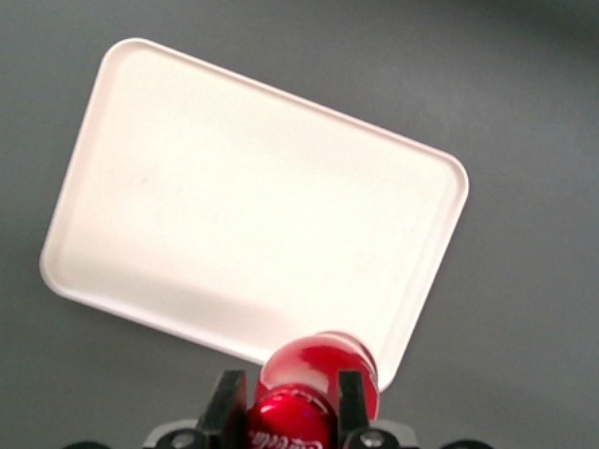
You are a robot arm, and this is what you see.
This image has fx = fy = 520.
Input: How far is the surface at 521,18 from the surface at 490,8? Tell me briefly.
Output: Best guess: 1.3 inches.
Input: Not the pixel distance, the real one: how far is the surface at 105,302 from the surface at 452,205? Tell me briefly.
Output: Around 14.3 inches.
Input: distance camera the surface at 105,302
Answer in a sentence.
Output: It's roughly 20.8 inches from the lens.
